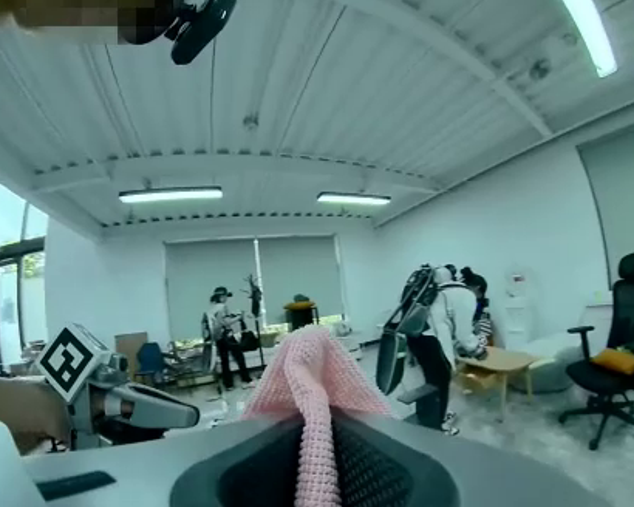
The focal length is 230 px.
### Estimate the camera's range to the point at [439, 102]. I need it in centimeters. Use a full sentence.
Along the camera's viewing axis, the point at [439, 102] is 205cm out.

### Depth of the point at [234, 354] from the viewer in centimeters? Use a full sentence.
The camera is separated from the point at [234, 354] by 337cm.

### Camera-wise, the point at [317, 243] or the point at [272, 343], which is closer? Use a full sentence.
Between the point at [317, 243] and the point at [272, 343], the lens is nearest to the point at [272, 343].

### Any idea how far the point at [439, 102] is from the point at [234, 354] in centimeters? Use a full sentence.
Taking depth into account, the point at [439, 102] and the point at [234, 354] are 425cm apart.

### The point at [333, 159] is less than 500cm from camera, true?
Yep

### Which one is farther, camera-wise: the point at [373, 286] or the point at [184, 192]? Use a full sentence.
Between the point at [184, 192] and the point at [373, 286], the one that lies farther from the camera is the point at [373, 286].

